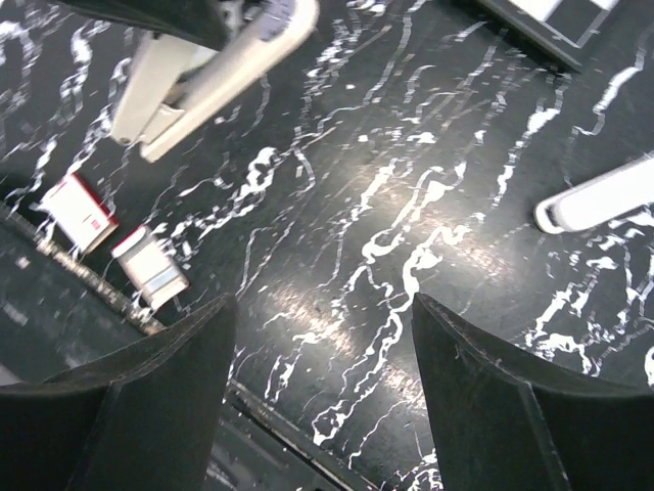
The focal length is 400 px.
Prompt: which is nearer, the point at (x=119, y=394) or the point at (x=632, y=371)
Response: The point at (x=119, y=394).

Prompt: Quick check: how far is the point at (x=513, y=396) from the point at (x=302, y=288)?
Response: 31.0 cm.

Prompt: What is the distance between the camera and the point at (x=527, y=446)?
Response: 6.4 cm.

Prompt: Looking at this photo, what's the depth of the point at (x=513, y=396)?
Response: 6.9 cm.

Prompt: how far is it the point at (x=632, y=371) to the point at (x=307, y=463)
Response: 30.3 cm.

